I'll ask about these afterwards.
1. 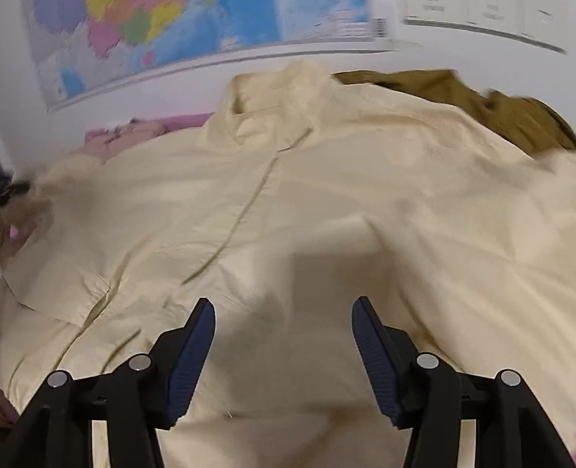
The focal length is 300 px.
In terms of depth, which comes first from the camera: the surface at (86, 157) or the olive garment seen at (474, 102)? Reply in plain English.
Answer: The olive garment seen at (474, 102) is closer.
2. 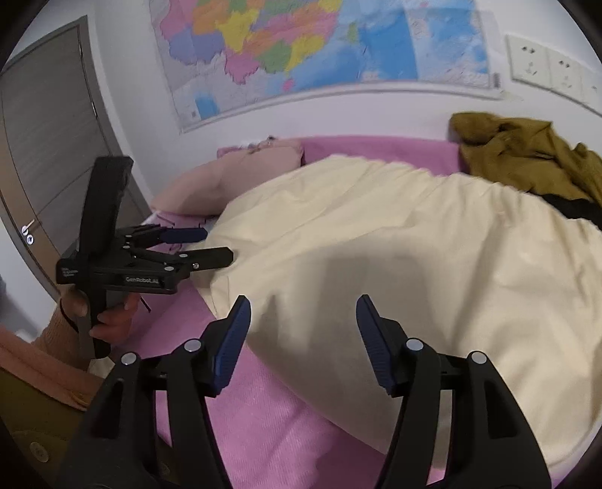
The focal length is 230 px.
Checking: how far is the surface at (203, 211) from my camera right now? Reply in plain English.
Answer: Roughly 15.3 in from the viewpoint.
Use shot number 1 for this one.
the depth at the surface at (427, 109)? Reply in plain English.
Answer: 10.0 in.
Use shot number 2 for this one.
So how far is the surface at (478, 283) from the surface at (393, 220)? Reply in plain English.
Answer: 4.2 in
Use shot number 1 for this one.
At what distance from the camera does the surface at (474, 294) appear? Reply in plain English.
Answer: 6.0 in.
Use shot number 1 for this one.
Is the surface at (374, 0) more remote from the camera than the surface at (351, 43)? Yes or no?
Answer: No.
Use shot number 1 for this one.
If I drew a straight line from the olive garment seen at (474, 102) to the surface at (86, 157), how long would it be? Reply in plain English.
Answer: Just about 22.9 in.
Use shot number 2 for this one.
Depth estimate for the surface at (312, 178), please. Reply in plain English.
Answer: The surface at (312, 178) sits about 11.6 in away.
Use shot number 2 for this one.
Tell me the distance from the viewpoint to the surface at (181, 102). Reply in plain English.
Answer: Maybe 23.1 in.
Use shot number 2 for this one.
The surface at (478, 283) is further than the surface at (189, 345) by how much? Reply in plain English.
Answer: The surface at (478, 283) is 2.6 in farther back.
